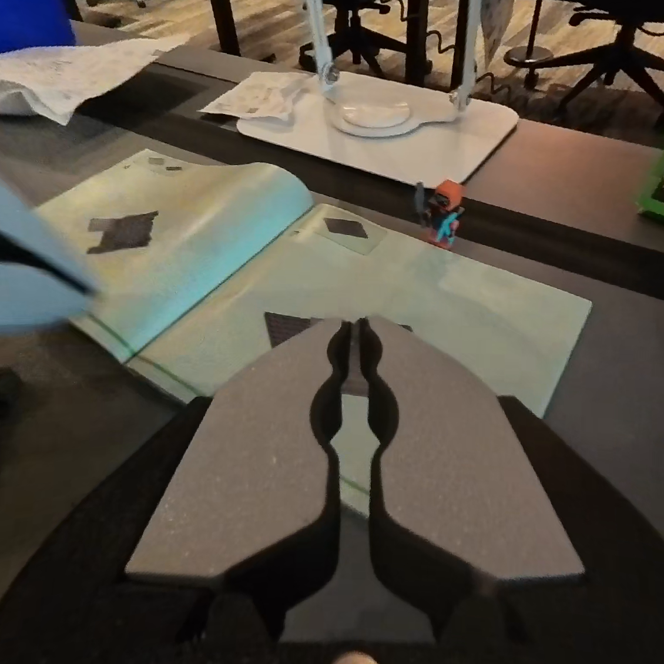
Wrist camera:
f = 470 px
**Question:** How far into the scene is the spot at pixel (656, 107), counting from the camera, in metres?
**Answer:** I'd say 1.99 m.

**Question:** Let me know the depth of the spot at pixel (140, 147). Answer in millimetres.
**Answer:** It's 440 mm away.

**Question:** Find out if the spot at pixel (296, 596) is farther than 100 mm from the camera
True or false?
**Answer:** false

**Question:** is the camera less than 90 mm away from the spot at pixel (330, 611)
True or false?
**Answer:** false

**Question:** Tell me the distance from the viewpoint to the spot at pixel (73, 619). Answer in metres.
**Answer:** Close to 0.06 m.

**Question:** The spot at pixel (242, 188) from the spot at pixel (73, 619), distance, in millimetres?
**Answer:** Roughly 303 mm in a straight line.

